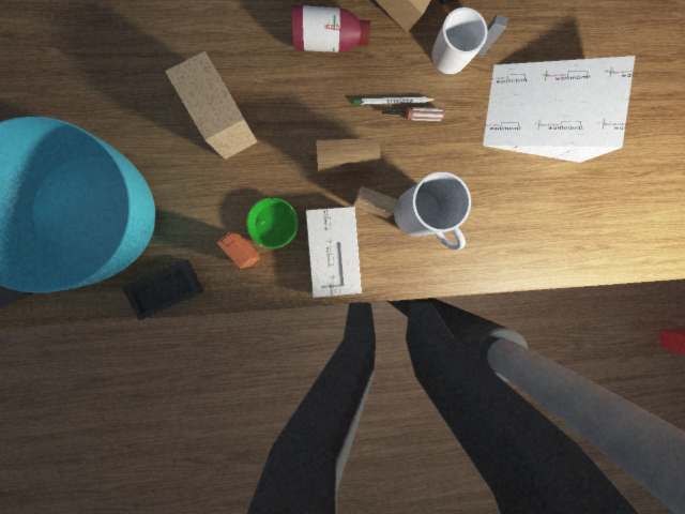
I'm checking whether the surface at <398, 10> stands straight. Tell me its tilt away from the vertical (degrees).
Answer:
0 degrees.
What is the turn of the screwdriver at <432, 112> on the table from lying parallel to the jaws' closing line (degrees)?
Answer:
1 degree.
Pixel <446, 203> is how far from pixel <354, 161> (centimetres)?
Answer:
15.7 centimetres.
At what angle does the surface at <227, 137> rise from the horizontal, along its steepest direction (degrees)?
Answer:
90 degrees.
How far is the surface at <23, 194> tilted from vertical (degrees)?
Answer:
26 degrees.
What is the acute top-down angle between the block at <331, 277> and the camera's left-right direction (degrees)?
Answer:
85 degrees.
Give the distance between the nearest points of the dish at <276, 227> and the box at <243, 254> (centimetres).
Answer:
1.2 centimetres.
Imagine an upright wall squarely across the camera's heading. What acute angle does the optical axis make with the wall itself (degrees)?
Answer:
4 degrees.
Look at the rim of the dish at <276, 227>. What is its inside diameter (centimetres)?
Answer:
7.2 centimetres.
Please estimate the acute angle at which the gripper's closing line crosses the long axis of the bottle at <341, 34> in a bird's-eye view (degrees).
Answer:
1 degree.
